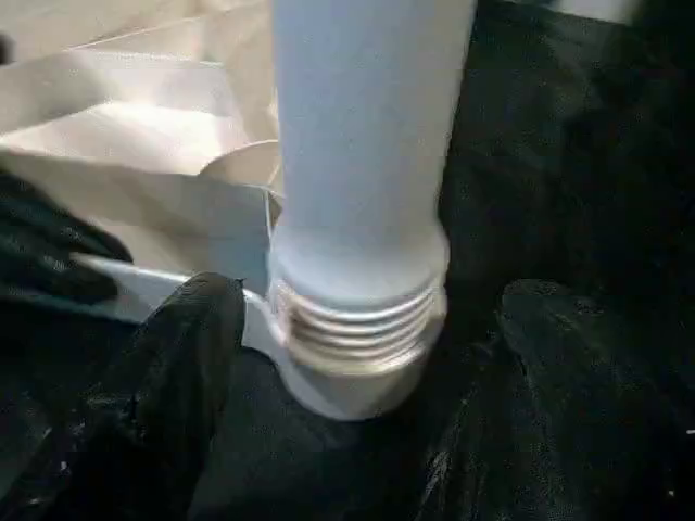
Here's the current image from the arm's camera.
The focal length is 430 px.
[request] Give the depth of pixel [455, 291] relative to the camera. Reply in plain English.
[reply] The estimated depth of pixel [455, 291] from the camera is 178 mm.
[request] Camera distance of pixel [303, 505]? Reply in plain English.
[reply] The distance between the lens and pixel [303, 505] is 126 mm.
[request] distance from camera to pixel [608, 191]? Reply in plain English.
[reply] From where the picture was taken, pixel [608, 191] is about 221 mm away.
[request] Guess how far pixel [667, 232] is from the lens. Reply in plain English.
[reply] Relative to the camera, pixel [667, 232] sits at a depth of 199 mm.
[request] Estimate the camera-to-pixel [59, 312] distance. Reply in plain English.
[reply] Relative to the camera, pixel [59, 312] sits at a depth of 176 mm.
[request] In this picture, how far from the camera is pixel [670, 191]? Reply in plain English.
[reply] Pixel [670, 191] is at a depth of 221 mm.
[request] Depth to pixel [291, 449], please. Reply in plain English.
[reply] The depth of pixel [291, 449] is 138 mm.
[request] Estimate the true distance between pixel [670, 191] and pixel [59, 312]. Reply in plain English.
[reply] The estimated distance from pixel [59, 312] to pixel [670, 191] is 295 mm.
